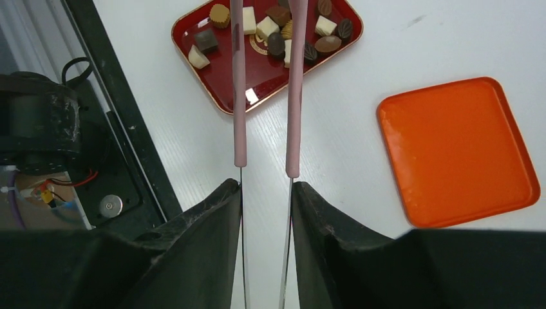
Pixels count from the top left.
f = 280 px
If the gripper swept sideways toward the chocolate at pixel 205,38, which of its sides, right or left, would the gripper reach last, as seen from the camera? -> left
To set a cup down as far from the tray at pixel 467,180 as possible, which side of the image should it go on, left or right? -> left
